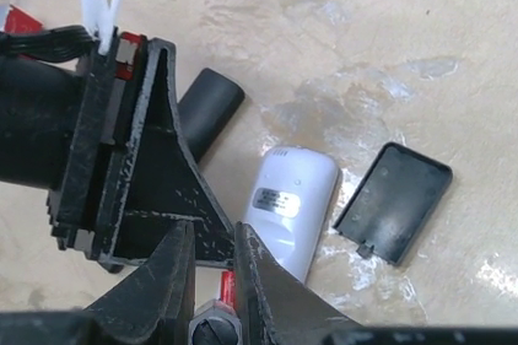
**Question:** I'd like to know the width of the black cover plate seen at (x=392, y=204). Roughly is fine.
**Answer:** 4 centimeters.

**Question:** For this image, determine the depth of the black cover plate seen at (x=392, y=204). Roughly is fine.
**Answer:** 25 centimeters.

